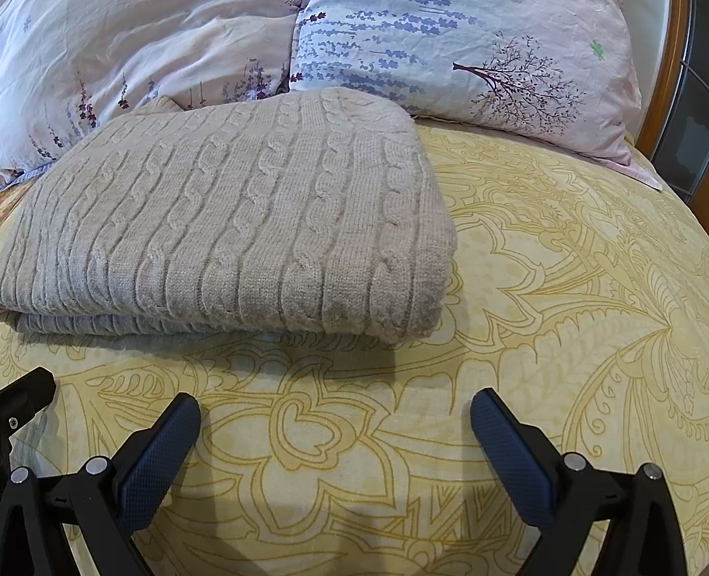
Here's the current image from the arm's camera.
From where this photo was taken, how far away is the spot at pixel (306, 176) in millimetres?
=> 131
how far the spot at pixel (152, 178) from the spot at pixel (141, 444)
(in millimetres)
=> 116
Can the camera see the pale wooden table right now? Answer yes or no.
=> no
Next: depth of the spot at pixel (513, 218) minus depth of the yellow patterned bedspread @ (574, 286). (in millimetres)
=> 35
